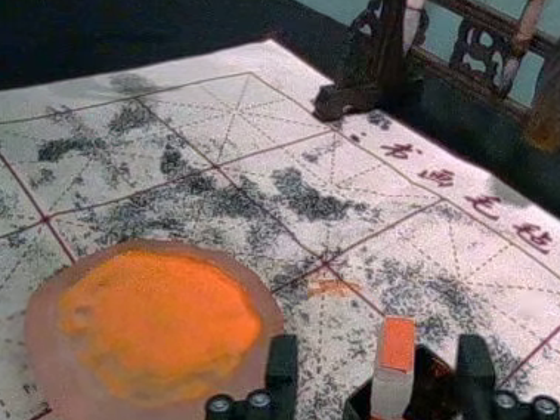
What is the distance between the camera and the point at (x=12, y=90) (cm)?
39.7 cm

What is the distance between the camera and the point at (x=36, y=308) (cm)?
24.5 cm

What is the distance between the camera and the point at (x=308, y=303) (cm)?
27.6 cm

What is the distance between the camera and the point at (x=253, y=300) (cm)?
25.1 cm

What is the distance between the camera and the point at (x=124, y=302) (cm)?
24.7 cm

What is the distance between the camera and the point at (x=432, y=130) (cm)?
42.0 cm

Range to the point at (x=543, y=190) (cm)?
37.1 cm

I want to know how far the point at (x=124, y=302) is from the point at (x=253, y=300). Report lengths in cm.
5.1 cm

